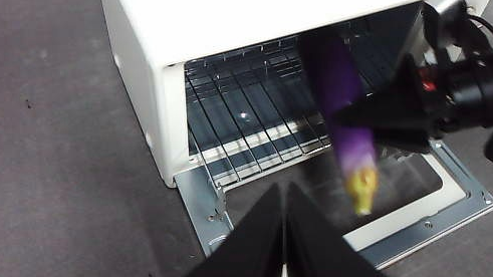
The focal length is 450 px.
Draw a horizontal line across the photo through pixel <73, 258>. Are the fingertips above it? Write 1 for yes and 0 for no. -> 1
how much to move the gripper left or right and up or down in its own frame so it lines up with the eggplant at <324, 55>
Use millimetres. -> 40 mm right, then 64 mm down
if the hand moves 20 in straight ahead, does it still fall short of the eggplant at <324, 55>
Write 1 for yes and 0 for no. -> 0
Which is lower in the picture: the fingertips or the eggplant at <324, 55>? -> the fingertips
